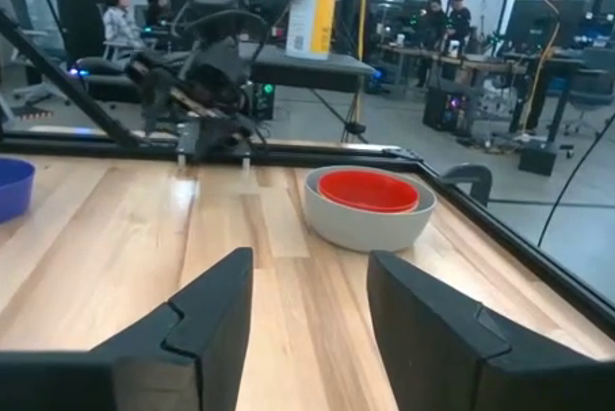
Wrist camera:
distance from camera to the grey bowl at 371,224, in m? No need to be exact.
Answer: It's 0.48 meters away.
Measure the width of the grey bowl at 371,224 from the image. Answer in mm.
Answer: Somewhere near 146 millimeters.
